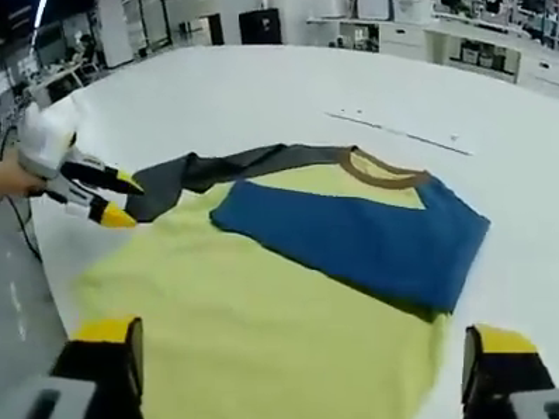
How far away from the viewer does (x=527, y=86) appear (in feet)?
4.754

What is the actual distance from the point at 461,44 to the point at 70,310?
4931 millimetres

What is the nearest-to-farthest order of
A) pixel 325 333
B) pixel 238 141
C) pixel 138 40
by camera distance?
pixel 325 333 → pixel 238 141 → pixel 138 40

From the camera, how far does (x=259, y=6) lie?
7.914 ft

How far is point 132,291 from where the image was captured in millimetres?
292

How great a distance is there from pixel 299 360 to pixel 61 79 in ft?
18.433

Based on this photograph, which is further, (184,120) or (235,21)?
(235,21)

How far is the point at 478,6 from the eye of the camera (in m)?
3.527

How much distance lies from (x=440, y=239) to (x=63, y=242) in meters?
0.514

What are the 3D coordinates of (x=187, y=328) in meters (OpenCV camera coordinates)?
(-0.087, 0.112, 0.255)

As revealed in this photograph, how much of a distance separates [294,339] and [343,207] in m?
0.169

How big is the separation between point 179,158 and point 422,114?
47.9 centimetres

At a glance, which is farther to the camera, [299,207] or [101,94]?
[101,94]

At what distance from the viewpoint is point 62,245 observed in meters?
0.365

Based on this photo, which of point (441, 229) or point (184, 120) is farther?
point (184, 120)

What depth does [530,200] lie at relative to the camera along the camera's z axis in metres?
0.311

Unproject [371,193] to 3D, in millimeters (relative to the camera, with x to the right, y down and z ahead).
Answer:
(116, -19, 362)

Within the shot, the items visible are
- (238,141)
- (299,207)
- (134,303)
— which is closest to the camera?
(134,303)

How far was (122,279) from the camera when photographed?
12.04 inches

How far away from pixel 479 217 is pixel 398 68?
0.680 meters

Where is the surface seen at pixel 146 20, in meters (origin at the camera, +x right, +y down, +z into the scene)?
(-2.664, -3.588, 4.487)

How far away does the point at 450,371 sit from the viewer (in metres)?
0.189

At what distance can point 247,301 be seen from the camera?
10.75 inches
